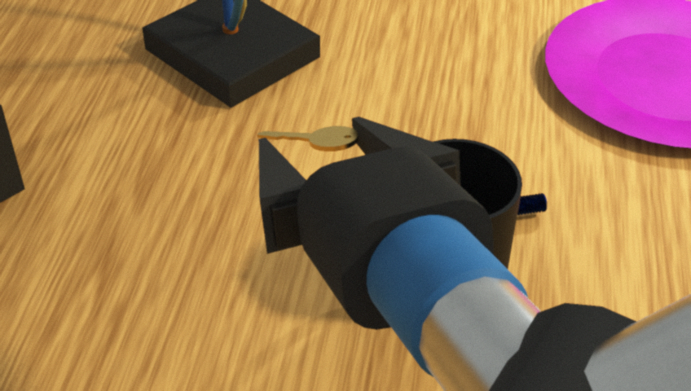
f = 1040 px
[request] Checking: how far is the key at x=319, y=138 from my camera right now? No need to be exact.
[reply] 58 centimeters from the camera.
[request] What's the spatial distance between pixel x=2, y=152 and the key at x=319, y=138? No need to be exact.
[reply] approx 36 centimeters
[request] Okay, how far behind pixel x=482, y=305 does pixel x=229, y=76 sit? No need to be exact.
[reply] Pixel x=229, y=76 sits 56 centimeters further back.
